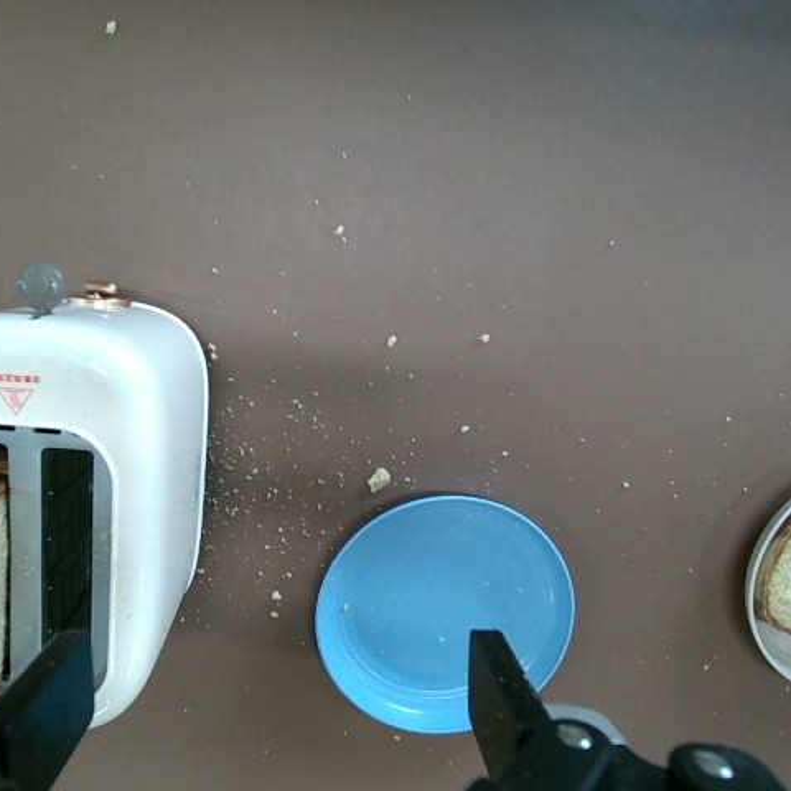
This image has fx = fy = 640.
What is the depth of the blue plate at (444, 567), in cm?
48.9
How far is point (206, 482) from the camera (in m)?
0.481
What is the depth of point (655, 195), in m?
0.452
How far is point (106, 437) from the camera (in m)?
0.306
